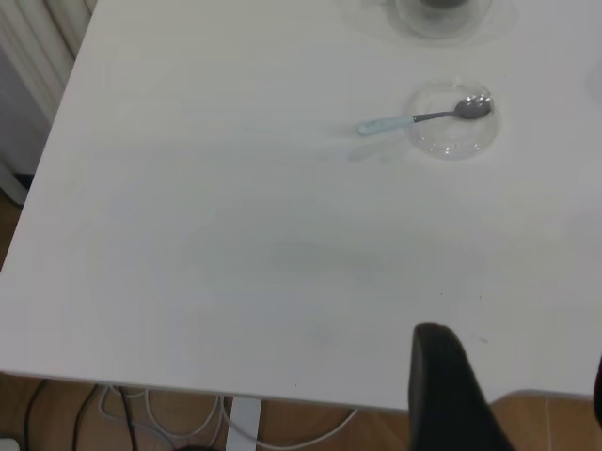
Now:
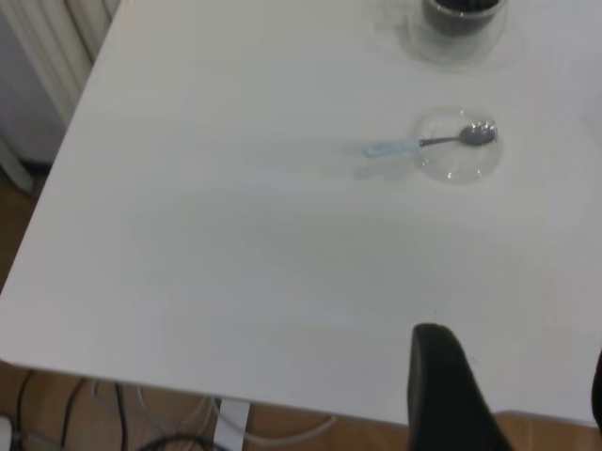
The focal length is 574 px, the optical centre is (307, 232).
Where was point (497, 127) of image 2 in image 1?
[492, 98]
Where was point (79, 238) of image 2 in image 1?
[65, 238]
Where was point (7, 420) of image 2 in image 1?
[15, 441]
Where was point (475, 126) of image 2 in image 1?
[470, 99]
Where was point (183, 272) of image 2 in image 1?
[175, 266]
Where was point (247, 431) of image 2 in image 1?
[259, 440]
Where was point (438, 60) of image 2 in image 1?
[428, 35]
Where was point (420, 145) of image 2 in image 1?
[415, 121]
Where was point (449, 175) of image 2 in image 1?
[446, 151]
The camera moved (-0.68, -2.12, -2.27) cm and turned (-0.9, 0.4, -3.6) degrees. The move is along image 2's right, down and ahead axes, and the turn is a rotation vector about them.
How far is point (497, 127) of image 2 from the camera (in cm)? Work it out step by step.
Same point in image 1: (492, 98)
Lens distortion: small
Corrected for the turn = (492, 98) rotated by (0.9, -0.4, 3.6) degrees = (497, 101)
Parallax in y = 101 - 127 = -26 px
Pixels from centre = 101 - 232 = -131 px
Depth = (focal length × move down - pixels from centre × move ahead) / parallax = (574 × (-2.12) - (-131) × (-2.27)) / (-26) = (-1216.88 - 297.37) / (-26) = -1514.25 / (-26) = 58.2 cm
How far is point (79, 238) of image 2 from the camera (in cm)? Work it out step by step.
Same point in image 1: (65, 238)
Lens distortion: small
Corrected for the turn = (65, 238) rotated by (0.9, -0.4, 3.6) degrees = (61, 214)
Parallax in y = 214 - 238 = -24 px
Pixels from centre = 214 - 232 = -18 px
Depth = (focal length × move down - pixels from centre × move ahead) / parallax = (574 × (-2.12) - (-18) × (-2.27)) / (-24) = (-1216.88 - 40.86) / (-24) = -1257.74 / (-24) = 52.4 cm
